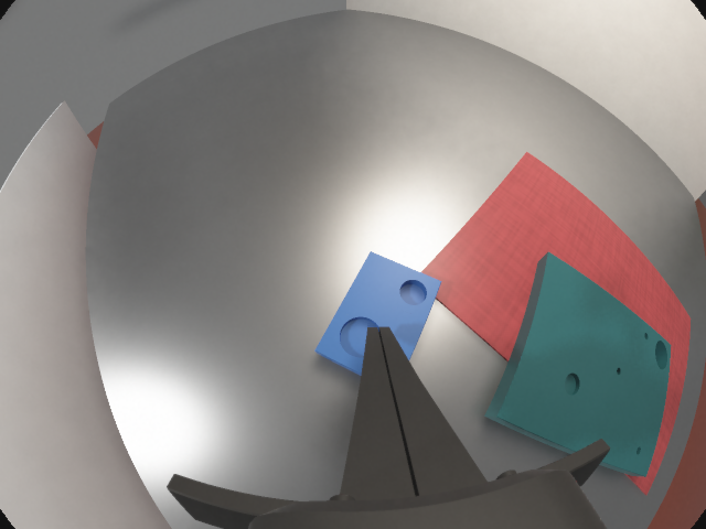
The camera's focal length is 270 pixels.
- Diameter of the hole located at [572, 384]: 17 millimetres
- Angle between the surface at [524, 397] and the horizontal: 0°
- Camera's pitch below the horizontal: 62°
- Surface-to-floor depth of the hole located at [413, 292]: 8 millimetres
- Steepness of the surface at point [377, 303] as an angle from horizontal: 0°
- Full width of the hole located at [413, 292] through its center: 19 millimetres
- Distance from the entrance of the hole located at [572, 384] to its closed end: 5 millimetres
